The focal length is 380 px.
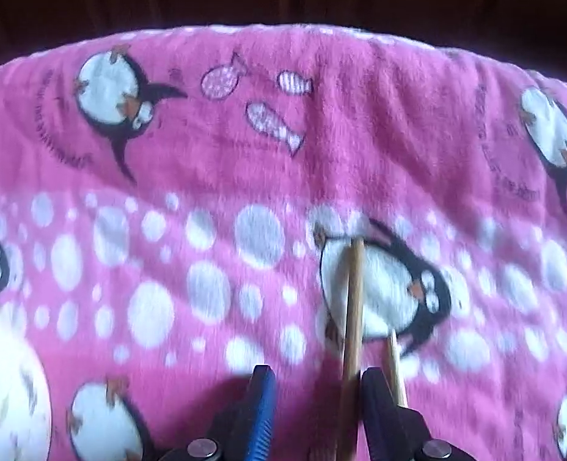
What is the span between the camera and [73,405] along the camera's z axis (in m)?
0.11

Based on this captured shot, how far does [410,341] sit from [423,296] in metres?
0.02

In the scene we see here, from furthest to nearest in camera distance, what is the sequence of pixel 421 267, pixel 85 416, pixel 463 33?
pixel 463 33 > pixel 421 267 > pixel 85 416

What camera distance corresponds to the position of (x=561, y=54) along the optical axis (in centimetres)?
65.0

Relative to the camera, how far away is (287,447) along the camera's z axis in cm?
10.8

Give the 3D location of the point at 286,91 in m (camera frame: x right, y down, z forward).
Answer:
(0.000, -0.054, 0.140)

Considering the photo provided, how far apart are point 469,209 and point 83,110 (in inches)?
6.60

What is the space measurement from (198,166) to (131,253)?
43 millimetres

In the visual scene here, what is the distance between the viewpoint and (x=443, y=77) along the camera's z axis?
0.449ft

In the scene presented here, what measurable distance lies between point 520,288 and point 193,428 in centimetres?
14.2

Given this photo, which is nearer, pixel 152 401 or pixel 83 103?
pixel 152 401

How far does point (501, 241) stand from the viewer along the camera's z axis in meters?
0.14

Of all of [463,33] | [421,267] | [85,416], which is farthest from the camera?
[463,33]

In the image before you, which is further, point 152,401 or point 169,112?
point 169,112

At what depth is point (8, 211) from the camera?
145 mm

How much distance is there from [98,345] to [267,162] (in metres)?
0.09

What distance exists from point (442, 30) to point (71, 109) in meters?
0.79

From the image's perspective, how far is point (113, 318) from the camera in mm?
131

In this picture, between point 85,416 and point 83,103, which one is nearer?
point 85,416

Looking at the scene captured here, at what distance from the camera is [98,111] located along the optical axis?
0.14m

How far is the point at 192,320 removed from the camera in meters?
0.13

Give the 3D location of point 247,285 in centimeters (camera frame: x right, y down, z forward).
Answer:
(-1.3, 2.0, 13.6)

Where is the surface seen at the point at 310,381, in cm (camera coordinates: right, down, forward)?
(0.9, 5.1, 12.1)
